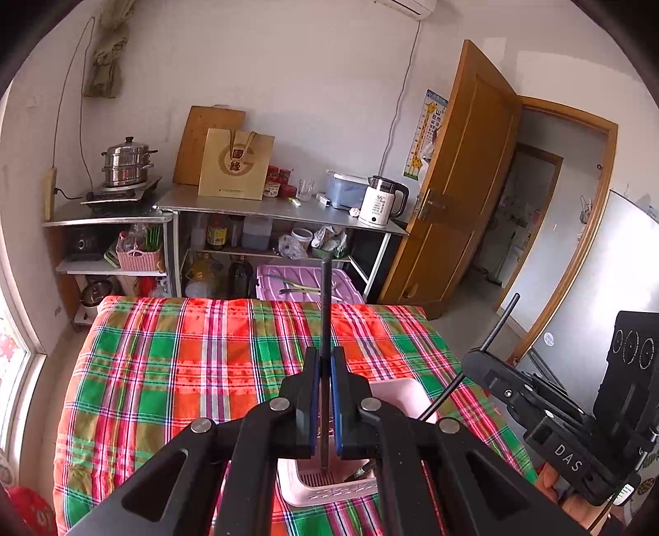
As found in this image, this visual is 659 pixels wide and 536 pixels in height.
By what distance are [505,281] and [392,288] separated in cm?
300.8

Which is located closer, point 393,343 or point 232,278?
point 393,343

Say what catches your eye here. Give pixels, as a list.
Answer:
- pink basket [330,491]

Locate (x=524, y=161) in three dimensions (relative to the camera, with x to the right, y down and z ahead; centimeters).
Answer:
(258.9, -166.5, 221.7)

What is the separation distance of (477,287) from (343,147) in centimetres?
269.9

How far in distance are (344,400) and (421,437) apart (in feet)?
0.098

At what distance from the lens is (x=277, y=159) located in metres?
1.279

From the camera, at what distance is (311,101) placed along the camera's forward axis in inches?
44.64

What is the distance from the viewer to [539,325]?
1131mm

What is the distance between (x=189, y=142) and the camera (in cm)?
101.9

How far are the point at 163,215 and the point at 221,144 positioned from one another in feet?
1.293

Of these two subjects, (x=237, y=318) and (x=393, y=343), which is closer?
(x=237, y=318)

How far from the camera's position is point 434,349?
543 millimetres

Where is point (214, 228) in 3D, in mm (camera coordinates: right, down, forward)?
(-604, -325, 1251)

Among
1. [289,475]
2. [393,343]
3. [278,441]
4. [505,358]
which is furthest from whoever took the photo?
[505,358]

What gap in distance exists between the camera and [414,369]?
0.472m

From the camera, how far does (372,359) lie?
476mm

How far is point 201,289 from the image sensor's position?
129.8 centimetres
